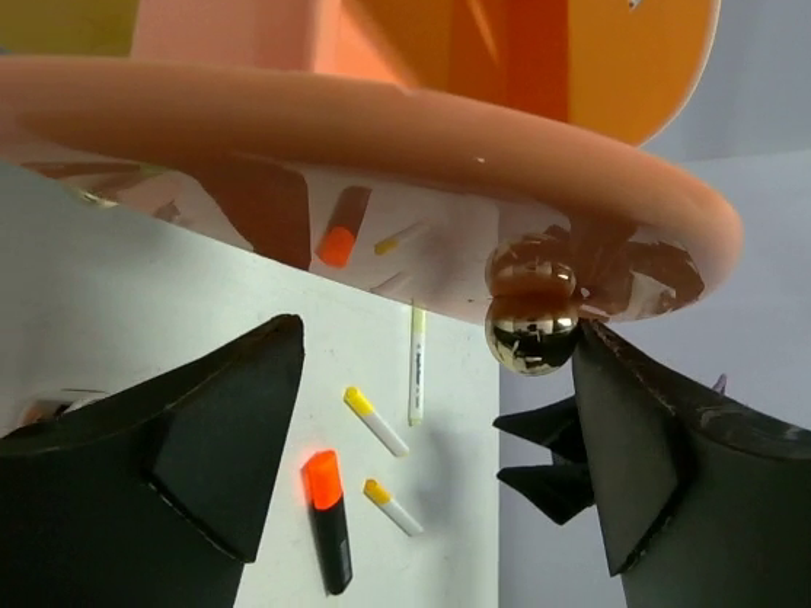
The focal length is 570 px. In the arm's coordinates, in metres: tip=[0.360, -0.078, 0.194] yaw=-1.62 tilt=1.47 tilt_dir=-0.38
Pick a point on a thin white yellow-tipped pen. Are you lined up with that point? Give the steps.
Thin white yellow-tipped pen: at (412, 396)
Spot straight below the gripper: left of the picture
Gap right in the picture ≈ 0.409 m
Gap up in the picture ≈ 0.034 m
Picture right, in the arm's axes = (cos(yaw), sin(yaw)) = (cos(-1.62), sin(-1.62)) = (-0.049, -0.999)
Picture up, in the arm's axes = (-sin(yaw), cos(yaw)) = (0.999, -0.049)
Move = gap right · picture right + gap up · picture up = 0.409 · (-0.049, -0.999) + 0.034 · (0.999, -0.049) = (0.014, -0.410) m
Target = tip + move = (0.360, -0.078) + (0.014, -0.410) = (0.374, -0.488) m
Distance to move = √(0.014² + (-0.410)²) = 0.410 m
Lined up (within 0.02 m)? 0.410 ≥ 0.02, so no
